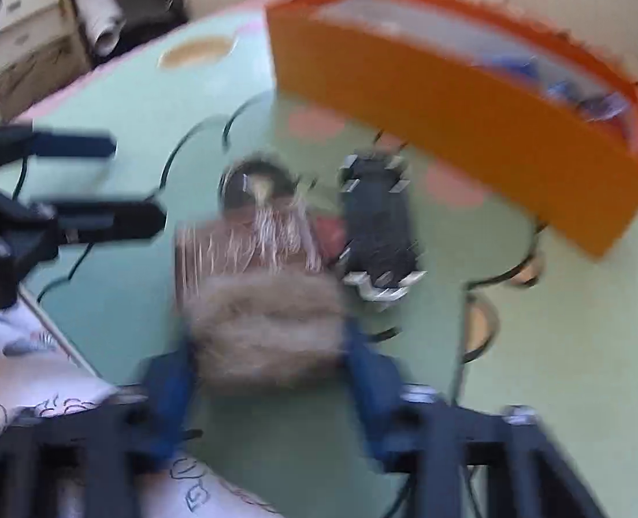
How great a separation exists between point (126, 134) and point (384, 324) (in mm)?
224

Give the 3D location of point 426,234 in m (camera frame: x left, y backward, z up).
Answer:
(-0.056, -0.176, 0.012)

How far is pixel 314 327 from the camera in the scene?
10.9 centimetres

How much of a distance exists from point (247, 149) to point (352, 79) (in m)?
0.082

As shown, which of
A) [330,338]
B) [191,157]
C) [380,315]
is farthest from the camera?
[191,157]

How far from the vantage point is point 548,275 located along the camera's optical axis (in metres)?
0.159

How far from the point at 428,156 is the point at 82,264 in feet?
0.705

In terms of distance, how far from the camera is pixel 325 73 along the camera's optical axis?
21.4cm

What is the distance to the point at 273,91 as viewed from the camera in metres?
0.253

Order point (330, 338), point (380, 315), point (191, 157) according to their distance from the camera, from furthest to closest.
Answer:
point (191, 157) > point (380, 315) > point (330, 338)

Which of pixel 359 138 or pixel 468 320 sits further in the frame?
pixel 359 138

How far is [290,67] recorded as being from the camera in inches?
8.97

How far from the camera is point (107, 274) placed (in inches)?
6.05

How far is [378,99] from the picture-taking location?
8.04 inches

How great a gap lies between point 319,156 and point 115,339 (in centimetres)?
15.0

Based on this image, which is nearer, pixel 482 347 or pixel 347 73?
pixel 482 347

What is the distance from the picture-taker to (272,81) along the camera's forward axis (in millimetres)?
262

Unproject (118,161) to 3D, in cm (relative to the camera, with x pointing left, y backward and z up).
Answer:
(13.5, -20.4, 6.6)

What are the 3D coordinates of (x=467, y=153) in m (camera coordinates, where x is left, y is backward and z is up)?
(-0.091, -0.191, 0.060)

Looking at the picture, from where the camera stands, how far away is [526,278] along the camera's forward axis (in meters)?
0.159

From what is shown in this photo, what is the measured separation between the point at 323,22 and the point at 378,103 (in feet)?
0.205

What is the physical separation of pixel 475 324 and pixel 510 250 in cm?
5.3
